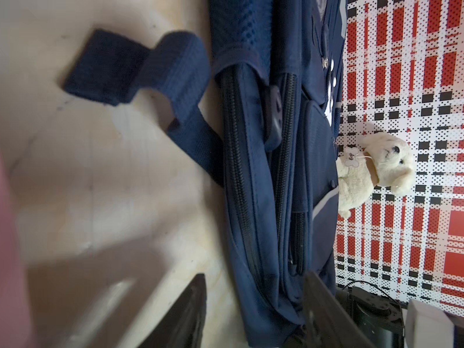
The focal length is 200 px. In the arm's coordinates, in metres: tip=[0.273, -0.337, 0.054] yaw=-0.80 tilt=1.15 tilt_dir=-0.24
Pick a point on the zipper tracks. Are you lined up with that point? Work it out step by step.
Zipper tracks: at (238, 168)
Spot straight below the gripper: (193, 265)
Offset right in the image ≈ 0.011 m
Offset up in the image ≈ 0.052 m
Image right, in the arm's axes = (cos(yaw), sin(yaw)) = (cos(-0.80), sin(-0.80)) = (0.697, -0.717)
Image up, in the arm's axes = (-sin(yaw), cos(yaw)) = (0.717, 0.697)
Move = offset right · image right + offset up · image up = 0.011 · (0.697, -0.717) + 0.052 · (0.717, 0.697) = (0.045, 0.028) m
New position = tip + move = (0.273, -0.337) + (0.045, 0.028) = (0.318, -0.309) m
Distance to move = √(0.045² + 0.028²) = 0.053 m
Lined up (within 0.02 m)? 0.053 ≥ 0.02, so no
